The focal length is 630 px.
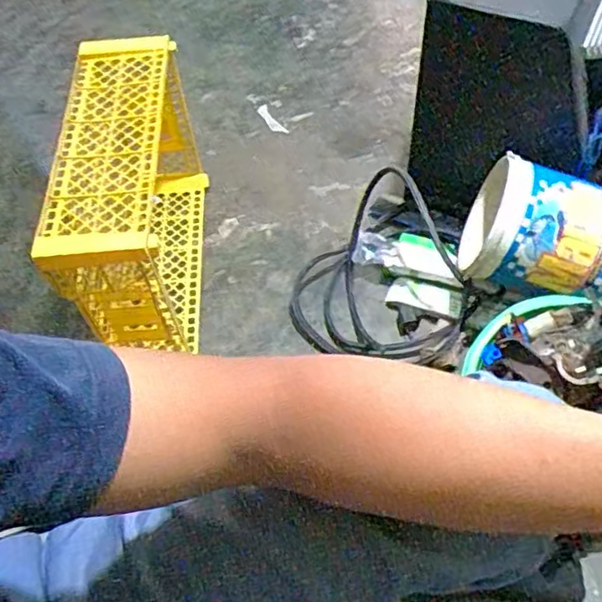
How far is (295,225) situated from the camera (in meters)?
1.13

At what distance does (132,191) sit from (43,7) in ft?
3.01

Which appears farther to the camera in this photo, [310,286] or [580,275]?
[310,286]

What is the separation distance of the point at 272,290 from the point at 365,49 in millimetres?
670

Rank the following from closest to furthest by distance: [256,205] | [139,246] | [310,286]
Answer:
1. [139,246]
2. [310,286]
3. [256,205]

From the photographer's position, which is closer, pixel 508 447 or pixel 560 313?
pixel 508 447

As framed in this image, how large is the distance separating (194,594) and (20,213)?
938 mm

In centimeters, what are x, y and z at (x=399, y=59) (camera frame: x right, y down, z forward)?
(21.5, -52.7, 137.0)

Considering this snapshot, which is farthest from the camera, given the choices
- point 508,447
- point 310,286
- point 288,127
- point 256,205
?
point 288,127

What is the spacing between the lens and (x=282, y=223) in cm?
113.5

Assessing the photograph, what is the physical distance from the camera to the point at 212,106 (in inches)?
51.21

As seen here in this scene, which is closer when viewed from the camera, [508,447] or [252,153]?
[508,447]

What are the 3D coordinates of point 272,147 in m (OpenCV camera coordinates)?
(-0.057, -0.303, 1.242)

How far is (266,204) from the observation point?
1159 millimetres

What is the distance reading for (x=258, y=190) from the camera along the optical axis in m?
1.18

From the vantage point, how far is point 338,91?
131.4 cm

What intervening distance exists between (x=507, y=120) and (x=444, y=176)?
5.07 inches

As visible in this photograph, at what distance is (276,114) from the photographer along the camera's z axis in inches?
50.54

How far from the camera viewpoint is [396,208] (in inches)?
44.03

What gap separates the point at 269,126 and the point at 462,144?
437 mm

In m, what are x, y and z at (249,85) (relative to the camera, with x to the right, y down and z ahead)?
(-0.110, -0.460, 1.340)

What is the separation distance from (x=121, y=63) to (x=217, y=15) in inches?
25.74

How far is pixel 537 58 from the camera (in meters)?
0.86
